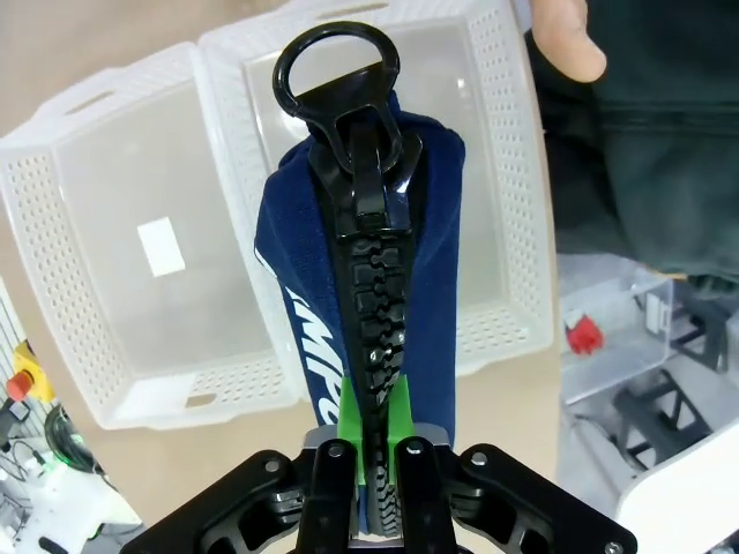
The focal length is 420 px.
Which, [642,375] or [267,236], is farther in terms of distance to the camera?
[642,375]

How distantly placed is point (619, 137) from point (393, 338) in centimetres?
35.7

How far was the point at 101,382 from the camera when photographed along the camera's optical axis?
344 mm

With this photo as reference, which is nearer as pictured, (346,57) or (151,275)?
(346,57)

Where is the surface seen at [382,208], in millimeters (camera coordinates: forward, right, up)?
(107, 2, 20)

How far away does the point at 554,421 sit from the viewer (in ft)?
1.47

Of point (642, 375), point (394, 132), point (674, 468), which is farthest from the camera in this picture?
point (642, 375)

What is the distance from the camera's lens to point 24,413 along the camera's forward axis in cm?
54.3

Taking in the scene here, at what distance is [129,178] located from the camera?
0.32m

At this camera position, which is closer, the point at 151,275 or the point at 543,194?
the point at 543,194

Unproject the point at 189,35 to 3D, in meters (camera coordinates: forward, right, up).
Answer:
(0.283, -0.154, 0.210)

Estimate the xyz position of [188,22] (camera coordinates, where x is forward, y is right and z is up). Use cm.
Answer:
(27.9, -15.6, 22.1)

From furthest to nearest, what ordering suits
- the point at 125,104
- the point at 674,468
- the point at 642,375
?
1. the point at 642,375
2. the point at 674,468
3. the point at 125,104

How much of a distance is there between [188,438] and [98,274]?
210 millimetres

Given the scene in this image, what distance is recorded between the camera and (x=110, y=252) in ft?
1.14

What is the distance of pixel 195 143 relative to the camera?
1.044 ft

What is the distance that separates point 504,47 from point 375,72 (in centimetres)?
19.8

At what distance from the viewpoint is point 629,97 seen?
308 mm

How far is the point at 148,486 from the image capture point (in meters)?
0.46

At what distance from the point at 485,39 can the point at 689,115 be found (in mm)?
181

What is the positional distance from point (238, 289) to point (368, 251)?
285mm

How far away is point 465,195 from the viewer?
346 mm

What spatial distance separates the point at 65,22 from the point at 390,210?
15.92 inches
